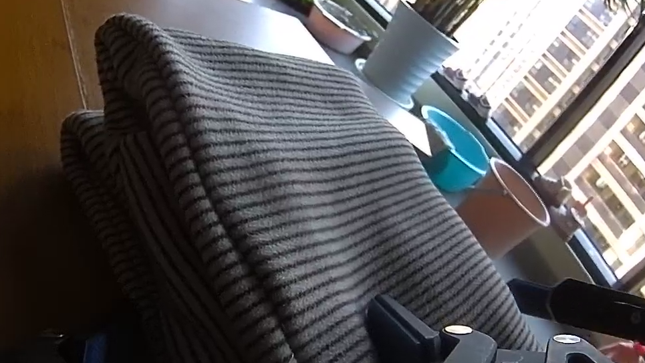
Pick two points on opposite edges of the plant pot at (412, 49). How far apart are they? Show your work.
Physical size ≈ 25.7 cm
Edge pixels: (381, 37), (430, 75)
Apparent size = √((430 - 381)² + (75 - 37)²) = 62 px
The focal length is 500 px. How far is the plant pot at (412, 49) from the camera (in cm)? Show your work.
Distance from the camera = focal length · physical size / apparent size = 500 · 25.7 / 62 = 207.3 cm
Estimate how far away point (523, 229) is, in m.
1.544
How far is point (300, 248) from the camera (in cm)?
13.1
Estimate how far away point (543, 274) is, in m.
1.816
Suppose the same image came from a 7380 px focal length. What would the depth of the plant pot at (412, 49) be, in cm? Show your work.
Distance from the camera = focal length · physical size / apparent size = 7380 · 25.7 / 62 = 3059.1 cm
